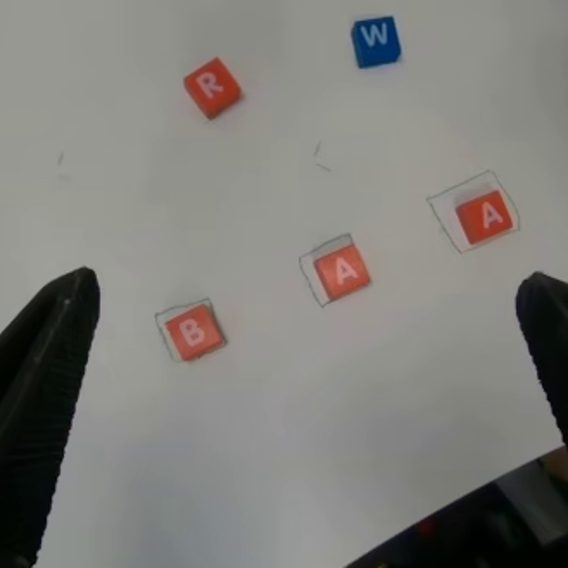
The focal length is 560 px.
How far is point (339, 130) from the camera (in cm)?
41.4
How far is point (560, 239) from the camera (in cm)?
42.1
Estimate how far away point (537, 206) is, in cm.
42.2
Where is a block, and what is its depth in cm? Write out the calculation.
Location: (211, 85)
Edge pixels: (198, 68), (227, 107)
Size in pixels = sqrt((227 - 198)^2 + (107 - 68)^2) = 49 px
True size ≈ 3.4 cm
Distance from the camera = focal length * true size / size in pixels = 560 * 3.4 / 49 = 38.9 cm
